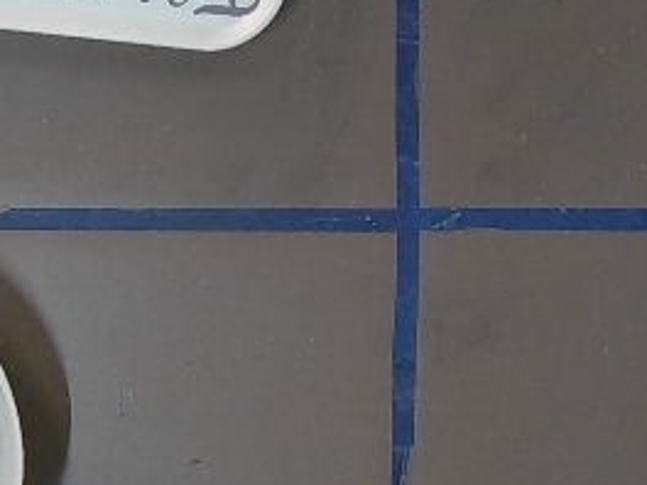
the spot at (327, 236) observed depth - 497 millimeters
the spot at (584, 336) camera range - 500 millimeters
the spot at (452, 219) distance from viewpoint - 495 millimeters
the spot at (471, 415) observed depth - 505 millimeters
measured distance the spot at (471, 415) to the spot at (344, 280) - 83 millimeters
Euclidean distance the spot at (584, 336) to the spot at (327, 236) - 121 millimeters
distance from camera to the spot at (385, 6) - 485 millimeters
